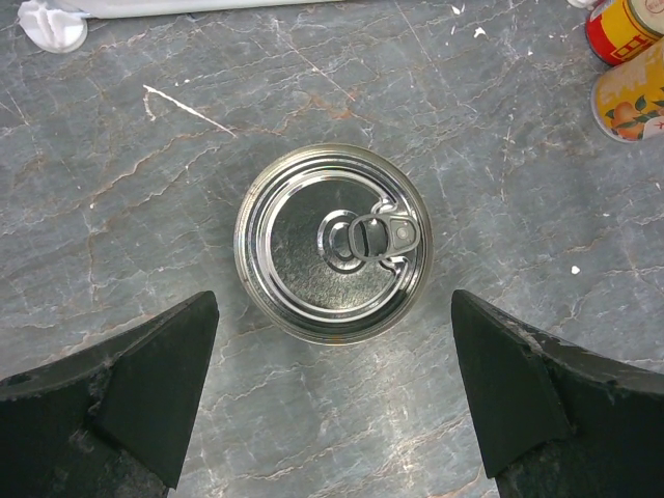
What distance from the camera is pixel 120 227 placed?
0.845 feet

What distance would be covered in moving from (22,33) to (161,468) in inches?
11.56

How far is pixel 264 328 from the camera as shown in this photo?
268 millimetres

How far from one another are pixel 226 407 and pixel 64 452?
205mm

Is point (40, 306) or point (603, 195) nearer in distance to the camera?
point (40, 306)

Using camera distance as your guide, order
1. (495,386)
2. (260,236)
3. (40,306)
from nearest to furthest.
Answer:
(495,386) → (260,236) → (40,306)

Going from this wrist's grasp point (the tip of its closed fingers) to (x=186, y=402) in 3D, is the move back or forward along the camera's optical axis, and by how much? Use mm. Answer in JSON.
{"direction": "back", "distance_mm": 31}

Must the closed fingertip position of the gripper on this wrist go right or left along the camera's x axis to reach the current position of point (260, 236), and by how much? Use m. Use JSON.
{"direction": "left", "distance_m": 0.029}

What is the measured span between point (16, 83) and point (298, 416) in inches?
11.01

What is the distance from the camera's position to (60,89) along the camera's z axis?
258mm

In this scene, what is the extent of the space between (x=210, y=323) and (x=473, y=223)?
0.223 metres

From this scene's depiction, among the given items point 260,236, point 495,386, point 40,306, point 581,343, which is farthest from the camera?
point 581,343

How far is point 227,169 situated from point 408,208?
0.475ft

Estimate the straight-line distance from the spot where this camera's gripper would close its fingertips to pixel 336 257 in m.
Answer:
0.028

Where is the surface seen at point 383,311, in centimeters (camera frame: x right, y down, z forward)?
(1.9, 2.7, 17.4)

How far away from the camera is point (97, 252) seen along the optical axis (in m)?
0.253

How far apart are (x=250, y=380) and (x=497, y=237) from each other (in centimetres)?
20.5

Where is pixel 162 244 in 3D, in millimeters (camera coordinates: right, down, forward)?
(-114, -3, 261)

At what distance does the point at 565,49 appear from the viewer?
33.3cm

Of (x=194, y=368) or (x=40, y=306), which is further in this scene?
(x=40, y=306)

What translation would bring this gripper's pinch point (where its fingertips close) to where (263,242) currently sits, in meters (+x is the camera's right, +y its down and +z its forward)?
(-0.029, -0.022, 0.018)

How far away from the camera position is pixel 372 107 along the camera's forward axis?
297mm

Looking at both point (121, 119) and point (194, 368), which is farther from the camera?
point (121, 119)

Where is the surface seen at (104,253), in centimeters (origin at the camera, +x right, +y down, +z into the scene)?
(-14.8, 0.3, 25.4)

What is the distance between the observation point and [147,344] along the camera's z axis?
0.096 m

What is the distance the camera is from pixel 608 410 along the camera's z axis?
0.062 m

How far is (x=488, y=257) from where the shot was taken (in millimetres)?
302
